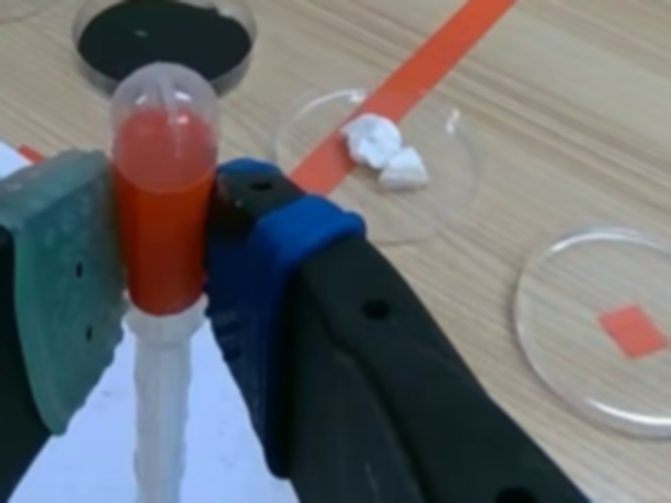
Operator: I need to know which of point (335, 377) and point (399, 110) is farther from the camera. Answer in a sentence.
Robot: Point (399, 110) is farther.
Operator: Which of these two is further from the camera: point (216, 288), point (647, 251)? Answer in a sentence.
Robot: Point (647, 251) lies farther out.
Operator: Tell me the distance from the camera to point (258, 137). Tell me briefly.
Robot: 43.4cm from the camera.
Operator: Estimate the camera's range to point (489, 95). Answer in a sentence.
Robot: I'd estimate 46.4cm.
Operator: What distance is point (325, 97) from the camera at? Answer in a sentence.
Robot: I'd estimate 45.3cm.
